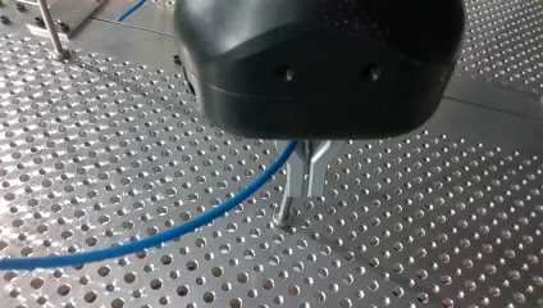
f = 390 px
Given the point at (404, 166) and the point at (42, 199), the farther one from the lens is the point at (404, 166).
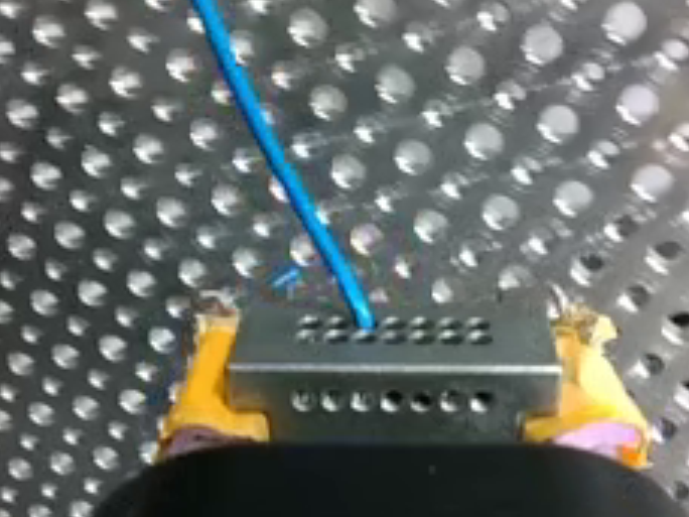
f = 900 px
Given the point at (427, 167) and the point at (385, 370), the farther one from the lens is the point at (427, 167).
